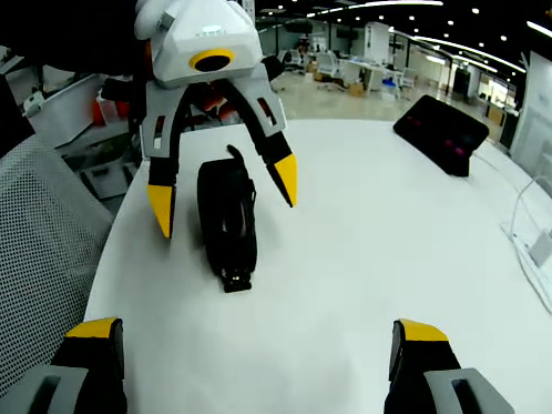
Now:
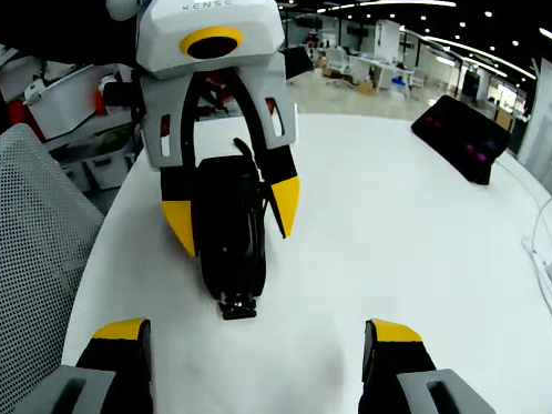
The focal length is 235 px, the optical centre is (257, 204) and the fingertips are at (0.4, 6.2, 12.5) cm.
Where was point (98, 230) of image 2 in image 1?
[108, 231]
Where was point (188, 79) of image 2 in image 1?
[185, 86]
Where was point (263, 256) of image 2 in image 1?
[254, 238]
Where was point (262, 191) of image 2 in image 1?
[251, 185]
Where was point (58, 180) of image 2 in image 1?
[73, 186]
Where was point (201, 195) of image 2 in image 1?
[201, 189]
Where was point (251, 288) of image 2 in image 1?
[247, 265]
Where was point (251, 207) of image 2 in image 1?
[243, 197]
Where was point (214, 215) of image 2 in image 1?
[213, 203]
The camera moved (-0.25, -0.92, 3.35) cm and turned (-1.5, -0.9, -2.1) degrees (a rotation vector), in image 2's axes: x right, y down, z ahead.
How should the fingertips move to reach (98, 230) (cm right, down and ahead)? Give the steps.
Same point in image 1: (108, 231)
Lens distortion: too large to triangulate
Depth ≈ 24.3 cm
Right of the camera ≈ -19.9 cm
Down from the camera ≈ 3.2 cm
Offset = (right, down, depth) - fingertips = (-19.9, 3.2, 24.3) - (0.4, 6.2, 12.5) = (-20.3, -3.0, 11.8) cm
Is that point where the fingertips would close? no
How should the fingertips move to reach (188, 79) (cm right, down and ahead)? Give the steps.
Same point in image 1: (185, 86)
Lens distortion: too large to triangulate
Depth ≈ 13.1 cm
Right of the camera ≈ -4.4 cm
Down from the camera ≈ -8.0 cm
Offset = (right, down, depth) - fingertips = (-4.4, -8.0, 13.1) - (0.4, 6.2, 12.5) = (-4.8, -14.2, 0.6) cm
Is that point where the fingertips would close? no
